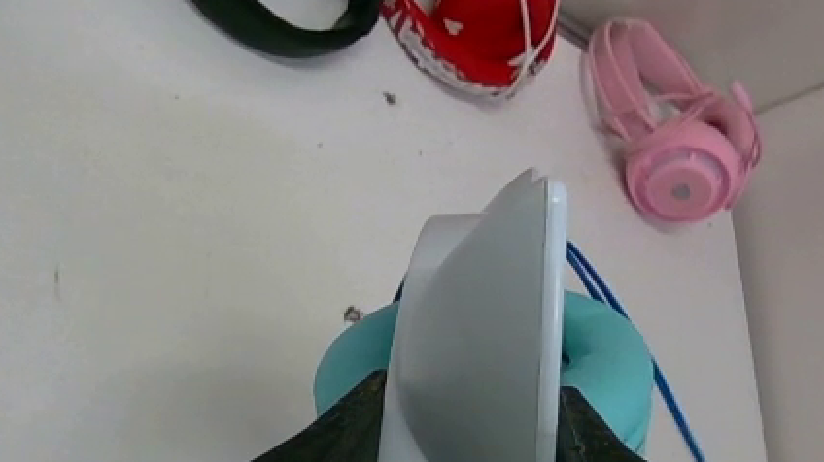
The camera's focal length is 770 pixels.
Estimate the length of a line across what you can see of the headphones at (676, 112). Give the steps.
True size ≈ 20.0 cm
Edges: (643, 22), (713, 212)
Size in pixels = √((713 − 643)² + (212 − 22)²) = 202 px
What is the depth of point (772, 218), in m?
0.909
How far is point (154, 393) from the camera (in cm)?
37.0
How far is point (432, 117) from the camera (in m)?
0.563
